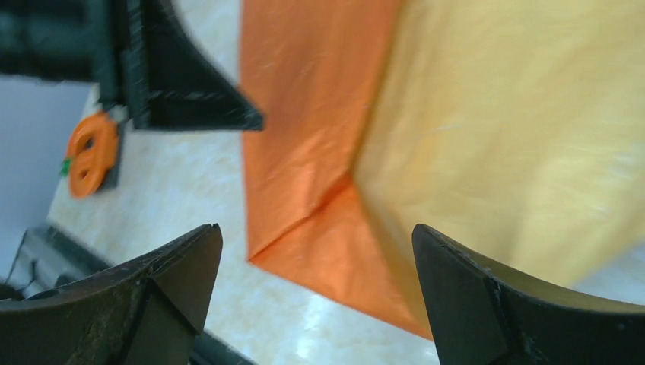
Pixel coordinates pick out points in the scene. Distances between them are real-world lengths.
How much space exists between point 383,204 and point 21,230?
2.411 feet

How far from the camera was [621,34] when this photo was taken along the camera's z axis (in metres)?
0.212

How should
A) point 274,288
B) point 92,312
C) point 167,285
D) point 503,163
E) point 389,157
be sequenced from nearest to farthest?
1. point 92,312
2. point 167,285
3. point 503,163
4. point 389,157
5. point 274,288

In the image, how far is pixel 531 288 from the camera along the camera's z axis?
0.076 metres

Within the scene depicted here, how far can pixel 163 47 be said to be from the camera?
0.650 ft

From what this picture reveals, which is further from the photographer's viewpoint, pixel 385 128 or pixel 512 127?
pixel 385 128

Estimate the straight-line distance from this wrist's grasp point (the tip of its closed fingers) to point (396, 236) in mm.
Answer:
129

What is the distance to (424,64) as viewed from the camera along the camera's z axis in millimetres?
277

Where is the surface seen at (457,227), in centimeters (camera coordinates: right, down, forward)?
(9.8, 3.1, 23.8)

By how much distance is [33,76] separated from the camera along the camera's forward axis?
195 mm

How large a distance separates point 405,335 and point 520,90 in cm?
19.7

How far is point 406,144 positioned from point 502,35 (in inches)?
4.29

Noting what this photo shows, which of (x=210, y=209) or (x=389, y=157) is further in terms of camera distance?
(x=210, y=209)

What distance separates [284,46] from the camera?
0.352 m

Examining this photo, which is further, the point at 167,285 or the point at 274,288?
the point at 274,288

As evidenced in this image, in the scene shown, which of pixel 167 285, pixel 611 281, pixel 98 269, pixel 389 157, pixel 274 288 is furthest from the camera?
pixel 98 269

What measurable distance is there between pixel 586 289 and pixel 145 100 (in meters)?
0.289

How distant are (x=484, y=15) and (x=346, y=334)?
0.912 feet

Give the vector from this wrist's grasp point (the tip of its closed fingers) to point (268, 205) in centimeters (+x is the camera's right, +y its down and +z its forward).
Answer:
(-4.9, 0.0, 17.7)

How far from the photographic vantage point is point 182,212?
0.404 metres

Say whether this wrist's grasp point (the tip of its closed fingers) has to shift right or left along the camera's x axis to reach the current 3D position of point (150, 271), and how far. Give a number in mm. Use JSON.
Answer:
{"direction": "left", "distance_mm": 43}

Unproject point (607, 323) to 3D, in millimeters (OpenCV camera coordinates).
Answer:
(41, 20, 47)

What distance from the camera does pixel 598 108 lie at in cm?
21.0

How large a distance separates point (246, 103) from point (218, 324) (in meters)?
0.233

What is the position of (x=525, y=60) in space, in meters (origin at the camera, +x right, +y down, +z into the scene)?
(0.148, -0.091, 0.238)

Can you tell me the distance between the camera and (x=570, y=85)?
220 mm

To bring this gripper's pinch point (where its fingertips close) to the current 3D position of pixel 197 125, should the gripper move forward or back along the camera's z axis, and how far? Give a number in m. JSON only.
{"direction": "forward", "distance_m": 0.072}
